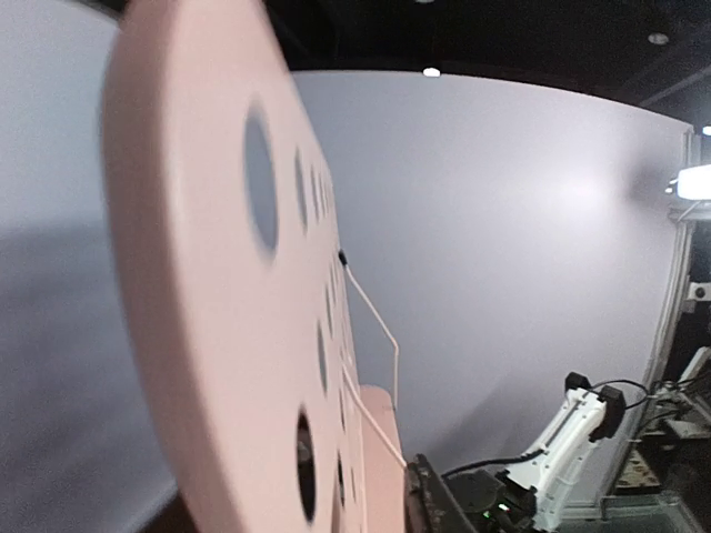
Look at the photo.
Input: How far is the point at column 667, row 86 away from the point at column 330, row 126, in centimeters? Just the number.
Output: 311.5
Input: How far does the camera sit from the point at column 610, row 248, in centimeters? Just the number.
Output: 63.1
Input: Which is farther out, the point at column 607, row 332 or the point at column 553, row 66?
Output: point at column 553, row 66
